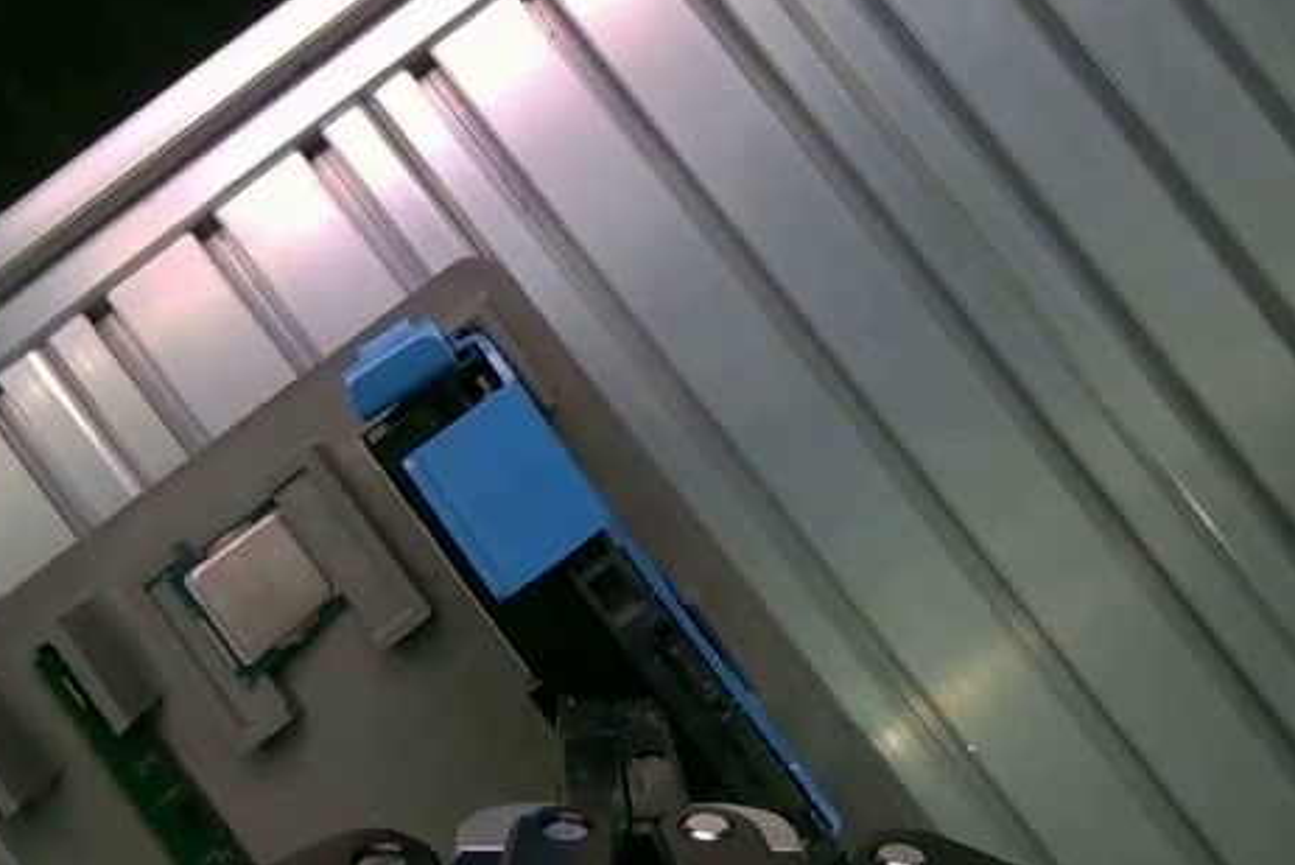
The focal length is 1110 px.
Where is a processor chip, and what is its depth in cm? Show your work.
Position in the image: (258, 592)
Opposite edges: (223, 541), (293, 637)
Size in the image = √((293 - 223)² + (637 - 541)²) = 119 px
Physical size ≈ 3.2 cm
Depth = focal length · physical size / size in the image = 1110 · 3.2 / 119 = 29.8 cm
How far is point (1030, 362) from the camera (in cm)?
32.6
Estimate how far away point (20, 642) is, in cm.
30.7
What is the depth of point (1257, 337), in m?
0.33
